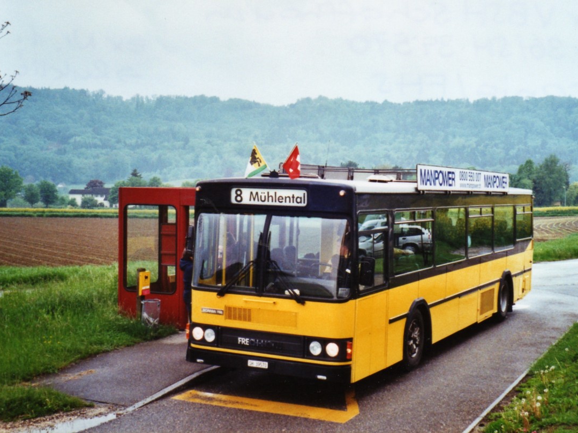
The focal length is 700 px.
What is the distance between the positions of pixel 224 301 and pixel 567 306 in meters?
11.1

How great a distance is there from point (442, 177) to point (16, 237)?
51.6m

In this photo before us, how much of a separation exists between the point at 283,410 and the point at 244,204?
8.12 ft

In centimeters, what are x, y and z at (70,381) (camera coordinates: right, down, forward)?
(-284, 214, 910)

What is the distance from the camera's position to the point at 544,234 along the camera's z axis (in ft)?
196

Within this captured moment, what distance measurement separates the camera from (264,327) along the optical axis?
8.21 metres

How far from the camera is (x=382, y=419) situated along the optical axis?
7.76 meters

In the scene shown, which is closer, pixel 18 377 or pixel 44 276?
pixel 18 377

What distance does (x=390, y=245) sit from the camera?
925cm

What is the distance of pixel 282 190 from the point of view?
27.3 feet

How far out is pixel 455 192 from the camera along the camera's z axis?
11.8 meters

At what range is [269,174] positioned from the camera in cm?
949

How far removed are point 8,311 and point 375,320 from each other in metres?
7.78

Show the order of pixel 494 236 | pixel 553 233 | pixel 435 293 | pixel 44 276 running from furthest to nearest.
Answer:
pixel 553 233
pixel 44 276
pixel 494 236
pixel 435 293

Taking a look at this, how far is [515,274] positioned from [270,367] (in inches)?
354

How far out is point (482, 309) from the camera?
1324 cm

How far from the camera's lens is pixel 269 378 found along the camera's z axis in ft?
31.9

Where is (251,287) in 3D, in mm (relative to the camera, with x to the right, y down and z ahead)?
(-443, 835, 8276)

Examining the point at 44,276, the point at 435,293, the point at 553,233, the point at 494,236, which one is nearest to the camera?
the point at 435,293

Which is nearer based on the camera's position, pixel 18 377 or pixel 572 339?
pixel 18 377

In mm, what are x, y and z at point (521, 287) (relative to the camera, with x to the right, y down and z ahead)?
(5332, 1634, 16032)

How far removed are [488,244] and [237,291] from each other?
6.83 m

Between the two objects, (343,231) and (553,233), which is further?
(553,233)
